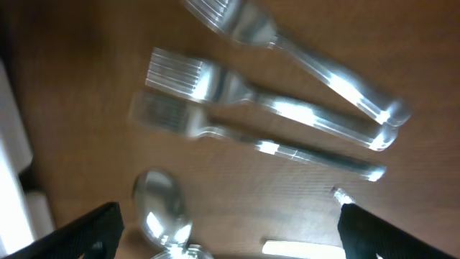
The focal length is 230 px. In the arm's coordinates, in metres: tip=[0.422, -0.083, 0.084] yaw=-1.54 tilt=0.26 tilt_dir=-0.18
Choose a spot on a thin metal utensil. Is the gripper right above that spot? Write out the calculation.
Thin metal utensil: at (160, 111)
Going straight down, the gripper lands at: (222, 152)
Error right in the picture ≈ -0.047 m
Error up in the picture ≈ 0.032 m
Picture right, in the arm's axes = (cos(yaw), sin(yaw)) = (cos(-1.54), sin(-1.54)) = (0.031, -1.000)
Picture up, in the arm's axes = (-sin(yaw), cos(yaw)) = (1.000, 0.031)
Move = error right × picture right + error up × picture up = -0.047 × (0.031, -1.000) + 0.032 × (1.000, 0.031) = (0.031, 0.048) m
Target = tip + move = (0.422, -0.083) + (0.031, 0.048) = (0.453, -0.035) m
Distance to move = √(0.031² + 0.048²) = 0.057 m
Lined up (within 0.02 m)? 0.057 ≥ 0.02, so no
